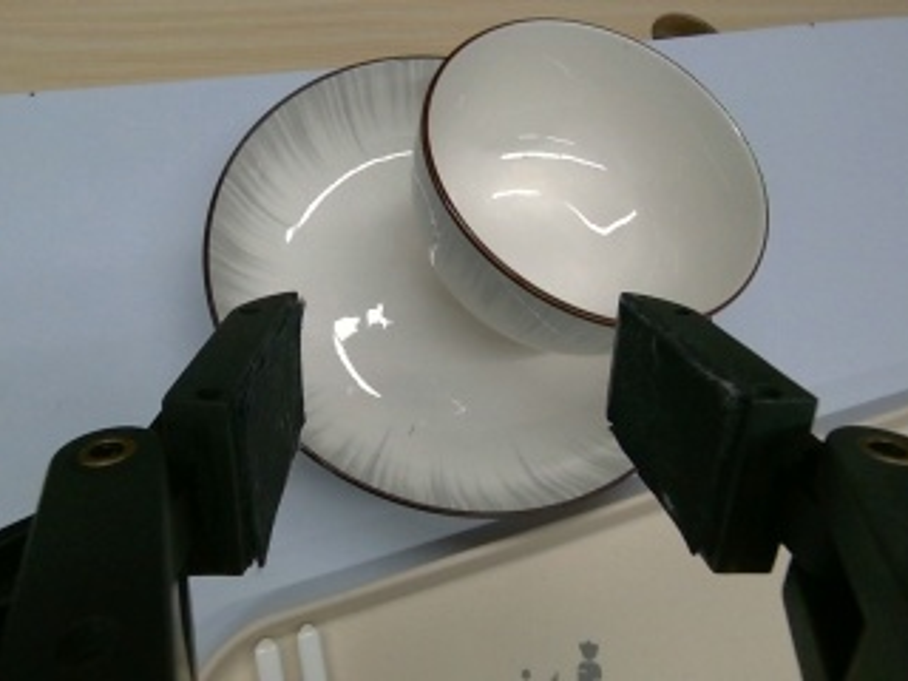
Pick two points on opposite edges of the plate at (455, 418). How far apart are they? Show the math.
Real span ≈ 16.4 cm
Edge pixels: (280, 106), (509, 511)
Span in pixels = sqrt((509 - 280)^2 + (511 - 106)^2) = 465 px
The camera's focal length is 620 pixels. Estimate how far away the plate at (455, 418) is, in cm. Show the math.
Depth = focal length * real span / span in pixels = 620 * 16.4 / 465 = 21.9 cm
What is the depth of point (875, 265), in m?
0.29
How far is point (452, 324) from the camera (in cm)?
23.1
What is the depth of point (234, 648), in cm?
17.4
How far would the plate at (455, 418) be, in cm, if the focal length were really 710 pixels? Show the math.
Depth = focal length * real span / span in pixels = 710 * 16.4 / 465 = 25.0 cm
